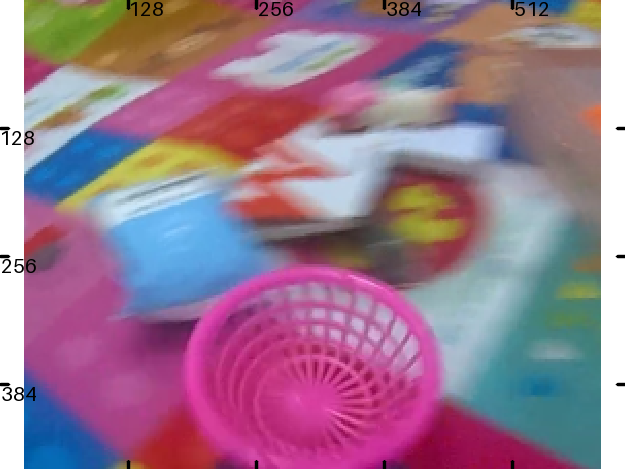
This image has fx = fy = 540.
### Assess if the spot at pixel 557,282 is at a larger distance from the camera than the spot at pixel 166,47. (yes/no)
No.

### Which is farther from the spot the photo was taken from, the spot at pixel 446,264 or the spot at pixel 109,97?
The spot at pixel 109,97.

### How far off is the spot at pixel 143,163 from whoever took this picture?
Approx. 37.9 cm.

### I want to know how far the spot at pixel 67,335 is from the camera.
Approx. 25.6 cm.

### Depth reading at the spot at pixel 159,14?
Approx. 65.4 cm.

